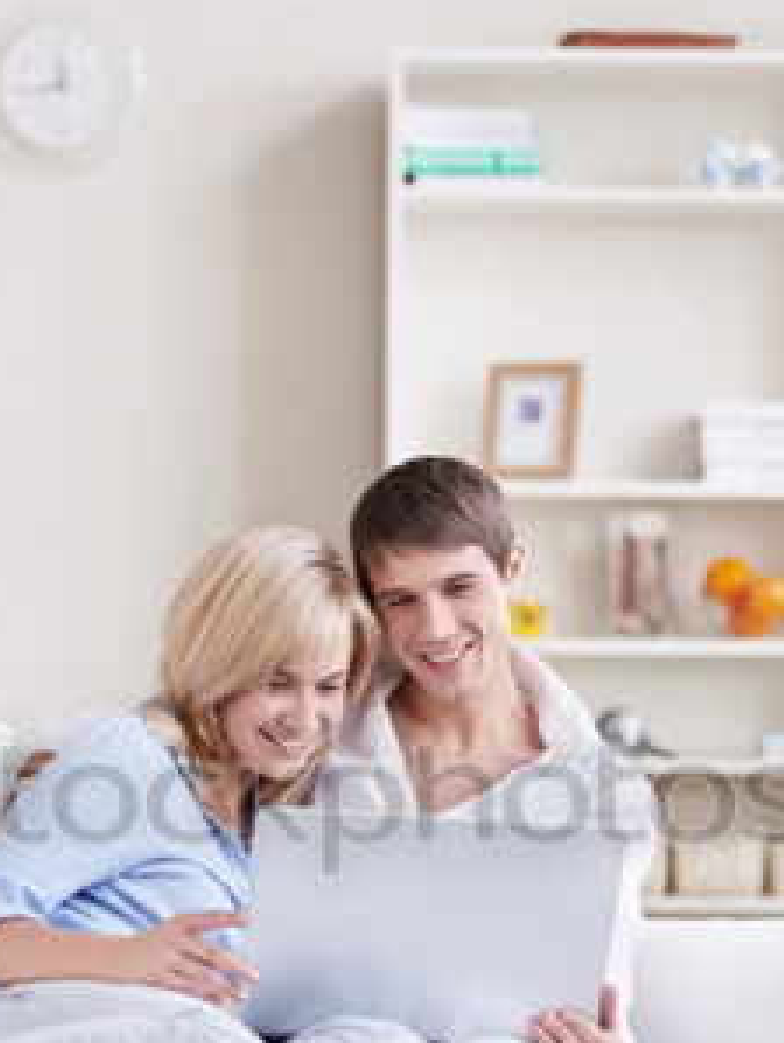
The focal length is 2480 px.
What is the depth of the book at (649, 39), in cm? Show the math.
Edges: (558, 38), (739, 42)
Real size ~ 32.5 cm
Size in pixels = sqrt((739 - 558)**2 + (42 - 38)**2) = 181 px
Depth = focal length * real size / size in pixels = 2480 * 32.5 / 181 = 445.3 cm
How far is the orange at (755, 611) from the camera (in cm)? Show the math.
Edges: (753, 584), (753, 638)
Real size ~ 9.9 cm
Size in pixels = 638 - 584 = 54 px
Depth = focal length * real size / size in pixels = 2480 * 9.9 / 54 = 454.7 cm
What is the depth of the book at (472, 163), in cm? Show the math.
Edges: (404, 166), (541, 161)
Real size ~ 24.6 cm
Size in pixels = sqrt((541 - 404)**2 + (166 - 161)**2) = 137 px
Depth = focal length * real size / size in pixels = 2480 * 24.6 / 137 = 445.3 cm
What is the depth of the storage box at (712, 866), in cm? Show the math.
Edges: (672, 866), (765, 866)
Real size ~ 16.7 cm
Size in pixels = 765 - 672 = 93 px
Depth = focal length * real size / size in pixels = 2480 * 16.7 / 93 = 445.3 cm
